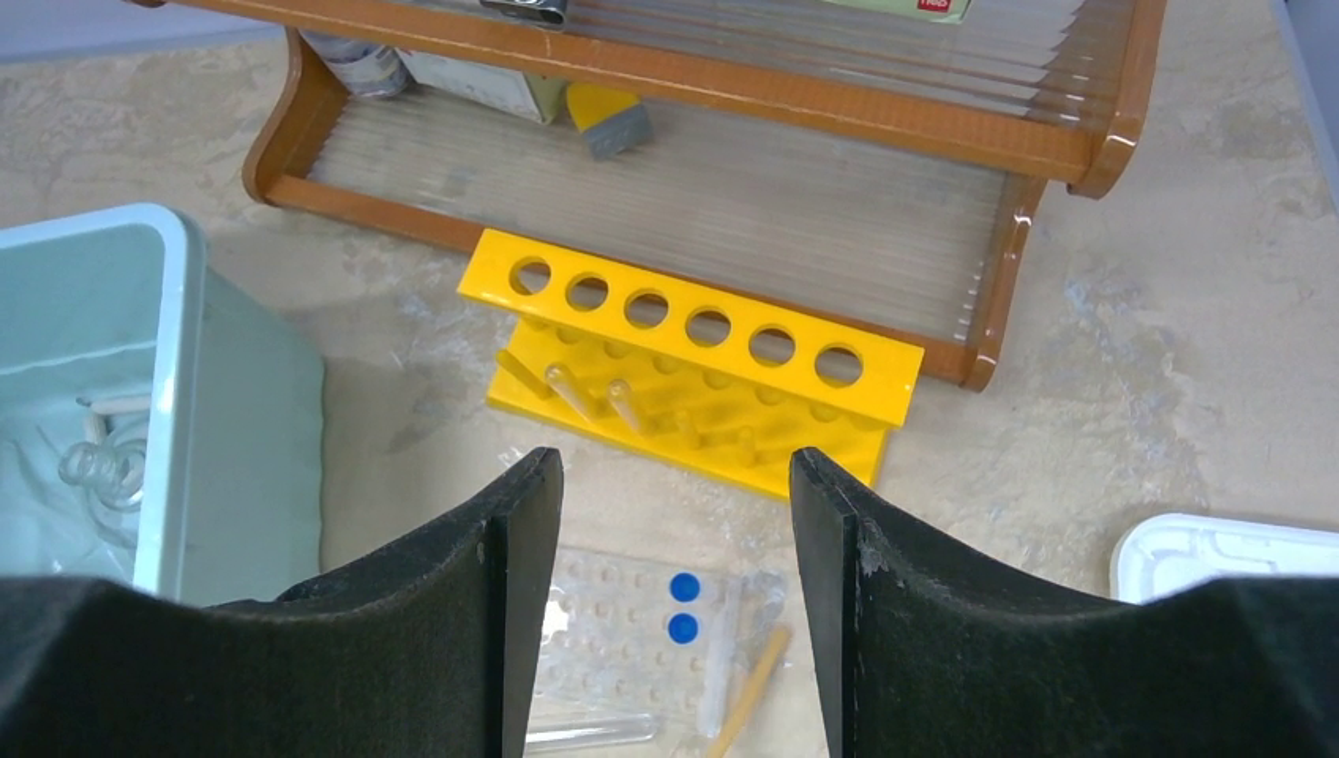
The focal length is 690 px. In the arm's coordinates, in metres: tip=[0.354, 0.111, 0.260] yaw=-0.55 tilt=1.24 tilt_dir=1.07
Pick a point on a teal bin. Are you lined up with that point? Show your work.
Teal bin: pixel (127, 322)
Going straight down, the gripper lands at: (739, 563)
Gap right in the picture ≈ -0.348 m
Gap up in the picture ≈ 0.131 m
Picture right, in the arm's axes = (cos(yaw), sin(yaw)) = (cos(-0.55), sin(-0.55)) = (0.853, -0.523)
Picture up, in the arm's axes = (-sin(yaw), cos(yaw)) = (0.523, 0.853)
Move = gap right * picture right + gap up * picture up = -0.348 * (0.853, -0.523) + 0.131 * (0.523, 0.853) = (-0.228, 0.294) m
New position = tip + move = (0.354, 0.111) + (-0.228, 0.294) = (0.126, 0.405) m
Distance to move = sqrt((-0.228)^2 + 0.294^2) = 0.372 m
Lined up (within 0.02 m)? 0.372 >= 0.02, so no
